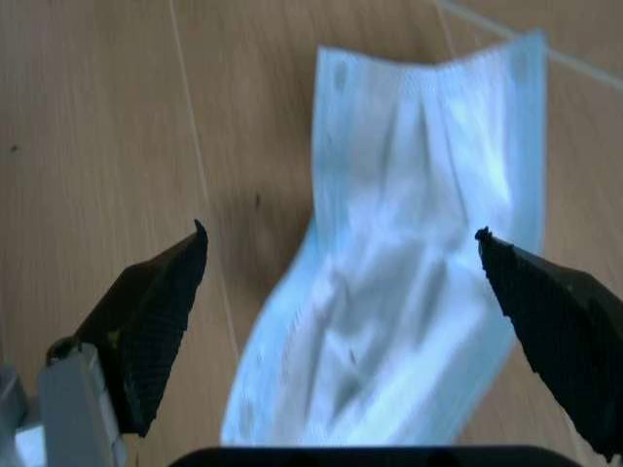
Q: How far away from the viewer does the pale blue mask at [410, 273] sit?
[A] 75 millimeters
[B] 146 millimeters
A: [B]
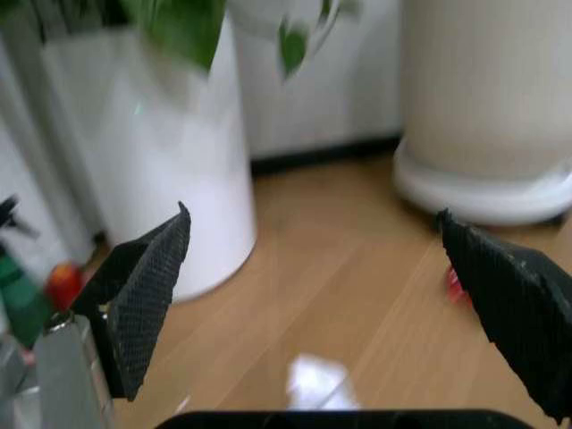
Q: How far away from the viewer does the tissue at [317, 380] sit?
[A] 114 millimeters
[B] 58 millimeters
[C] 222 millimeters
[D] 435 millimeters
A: [D]
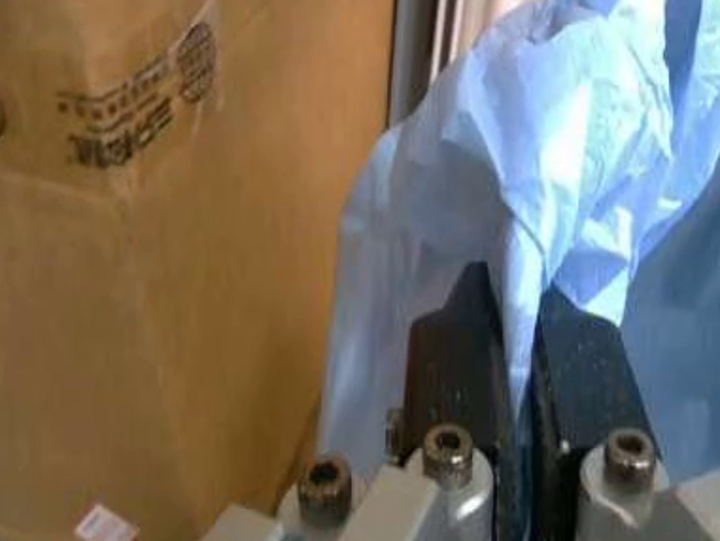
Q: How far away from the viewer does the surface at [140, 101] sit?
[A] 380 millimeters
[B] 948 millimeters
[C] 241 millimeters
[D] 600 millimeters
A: [C]
